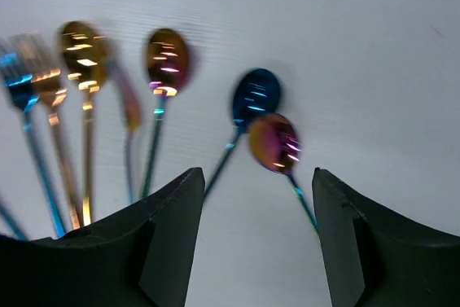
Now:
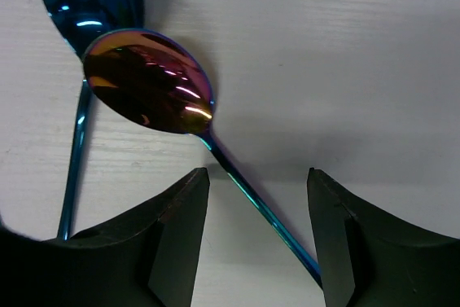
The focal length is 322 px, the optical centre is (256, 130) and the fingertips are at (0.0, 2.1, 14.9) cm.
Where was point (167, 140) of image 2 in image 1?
[266, 177]
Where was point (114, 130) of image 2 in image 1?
[238, 169]
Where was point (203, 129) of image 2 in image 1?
[288, 170]
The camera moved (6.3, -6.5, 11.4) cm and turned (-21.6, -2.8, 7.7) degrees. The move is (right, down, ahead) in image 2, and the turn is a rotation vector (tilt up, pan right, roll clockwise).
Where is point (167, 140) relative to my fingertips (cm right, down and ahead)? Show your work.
Same point in image 1: (266, 177)
Lens distortion: small
With the camera's turn undone = (266, 177) rotated by (21.6, 2.8, -7.7) degrees = (280, 51)
Disparity in x = 280 - 167 = 113 px
Pixels from centre = 280 - 256 = 24 px
Depth = (focal length × move right - pixels from centre × move ahead) / disparity = (322 × 6.3 - 24 × 11.4) / 113 = (2028.6 - 273.6) / 113 = 1755 / 113 = 15.5 cm
Right of the camera = (x - centre x) × depth / focal length = (167 - 256) × 15.5 / 322 = -4.3 cm
Down from the camera = (y - centre y) × depth / focal length = (140 - 130) × 15.5 / 322 = 0.5 cm
Offset = (right, down, depth) - fingertips = (-4.3, 0.5, 15.5) - (0.0, 2.1, 14.9) = (-4.3, -1.6, 0.6) cm
Between the fingers? no
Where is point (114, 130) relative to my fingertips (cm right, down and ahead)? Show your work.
Same point in image 1: (238, 169)
Lens distortion: small
With the camera's turn undone = (238, 169) rotated by (21.6, 2.8, -7.7) degrees = (251, 47)
Disparity in x = 251 - 114 = 137 px
Pixels from centre = 251 - 256 = -5 px
Depth = (focal length × move right - pixels from centre × move ahead) / disparity = (322 × 6.3 - (-5) × 11.4) / 137 = (2028.6 - (-57)) / 137 = 2085.6 / 137 = 15.2 cm
Right of the camera = (x - centre x) × depth / focal length = (114 - 256) × 15.2 / 322 = -6.7 cm
Down from the camera = (y - centre y) × depth / focal length = (130 - 130) × 15.2 / 322 = 0.0 cm
Offset = (right, down, depth) - fingertips = (-6.7, 0.0, 15.2) - (0.0, 2.1, 14.9) = (-6.7, -2.1, 0.3) cm
Between the fingers? no
